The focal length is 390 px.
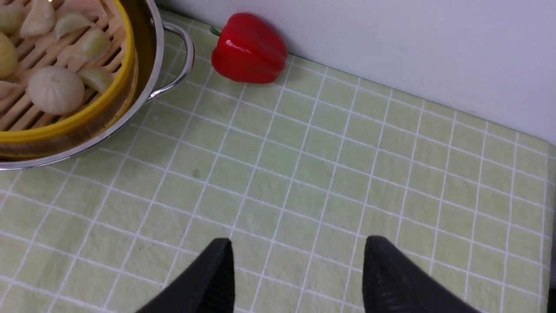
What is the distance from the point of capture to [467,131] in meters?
0.552

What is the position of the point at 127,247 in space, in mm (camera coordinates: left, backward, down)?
(172, -429, 91)

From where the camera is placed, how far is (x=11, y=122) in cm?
40.3

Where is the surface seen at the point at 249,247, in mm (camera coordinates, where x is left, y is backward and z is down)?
(42, -451, 96)

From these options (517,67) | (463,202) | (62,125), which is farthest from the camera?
(463,202)

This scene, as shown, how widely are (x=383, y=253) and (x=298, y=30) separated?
441mm

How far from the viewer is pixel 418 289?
0.280 ft

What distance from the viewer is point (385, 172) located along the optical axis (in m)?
0.510

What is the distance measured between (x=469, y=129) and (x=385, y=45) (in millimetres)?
180

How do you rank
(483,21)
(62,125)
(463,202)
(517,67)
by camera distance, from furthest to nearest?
(463,202) → (517,67) → (483,21) → (62,125)

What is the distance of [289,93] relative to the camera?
1.723ft

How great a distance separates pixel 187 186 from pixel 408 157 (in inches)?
11.30

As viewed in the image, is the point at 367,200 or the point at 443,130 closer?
the point at 367,200

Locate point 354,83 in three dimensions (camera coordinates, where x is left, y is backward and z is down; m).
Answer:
(-0.094, -0.547, -0.112)

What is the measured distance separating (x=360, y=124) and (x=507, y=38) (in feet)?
0.625

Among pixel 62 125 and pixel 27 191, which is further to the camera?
pixel 27 191

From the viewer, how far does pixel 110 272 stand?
418mm

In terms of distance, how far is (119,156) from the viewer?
0.459 metres

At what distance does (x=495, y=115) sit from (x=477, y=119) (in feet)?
0.078

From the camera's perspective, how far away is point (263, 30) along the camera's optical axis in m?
0.481

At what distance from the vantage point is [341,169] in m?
0.502

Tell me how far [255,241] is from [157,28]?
265mm

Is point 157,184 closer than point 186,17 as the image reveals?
Yes
